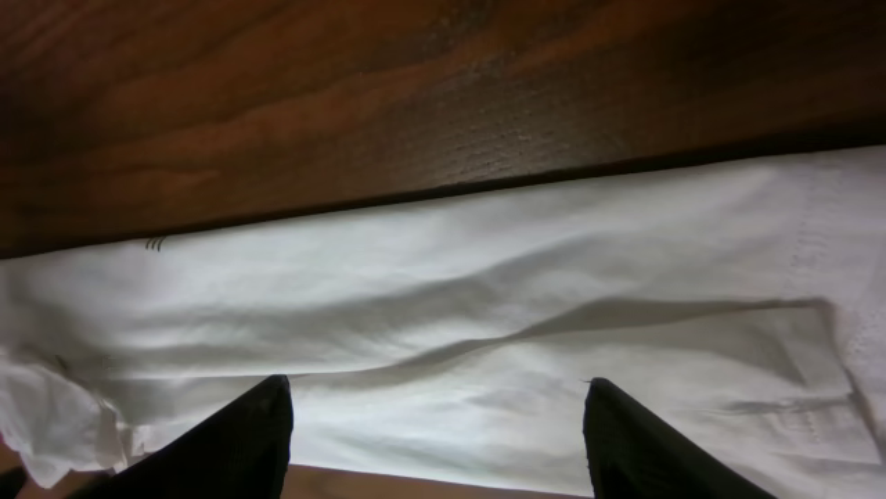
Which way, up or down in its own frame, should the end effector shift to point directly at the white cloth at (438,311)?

Down.

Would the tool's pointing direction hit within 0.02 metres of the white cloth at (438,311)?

No.

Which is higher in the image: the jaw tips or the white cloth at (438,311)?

The white cloth at (438,311).

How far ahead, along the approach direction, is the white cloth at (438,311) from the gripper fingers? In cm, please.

Approximately 9.8 centimetres.

